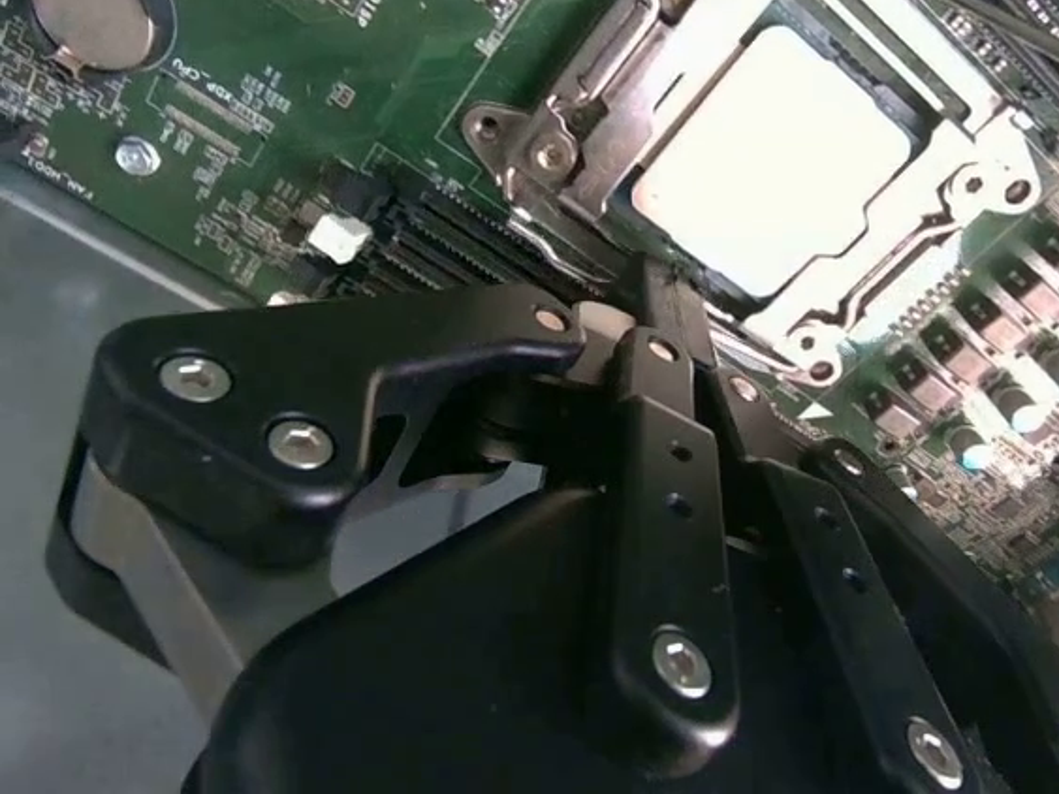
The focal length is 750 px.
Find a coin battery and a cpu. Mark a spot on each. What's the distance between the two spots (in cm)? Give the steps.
Coin battery: pixel (85, 8), depth ≈ 12.9 cm
Cpu: pixel (790, 155), depth ≈ 14.4 cm
Difference in the image plane ≈ 12.9 cm
Depth difference = 14.4 - 12.9 = 1.5 cm
Total distance = sqrt(difference in the image plane^2 + depth difference^2) = sqrt(12.9^2 + 1.5^2) = 13.0 cm
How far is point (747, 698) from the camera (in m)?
0.070
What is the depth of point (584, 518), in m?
0.084
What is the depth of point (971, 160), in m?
0.148
